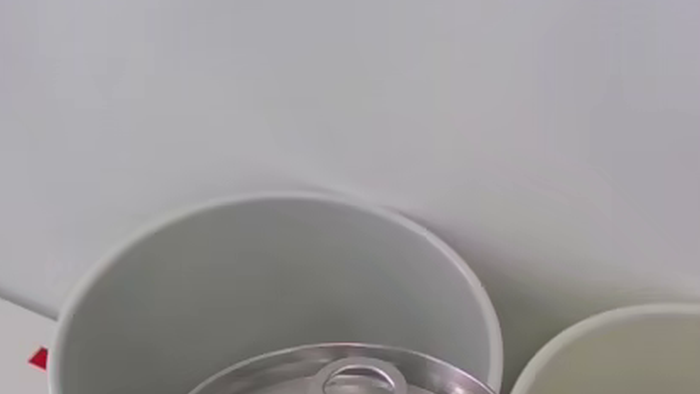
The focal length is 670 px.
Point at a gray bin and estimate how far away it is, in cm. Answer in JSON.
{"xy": [226, 311], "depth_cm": 40.7}
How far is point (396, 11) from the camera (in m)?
0.315
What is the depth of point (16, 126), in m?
0.467
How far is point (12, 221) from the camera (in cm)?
54.7
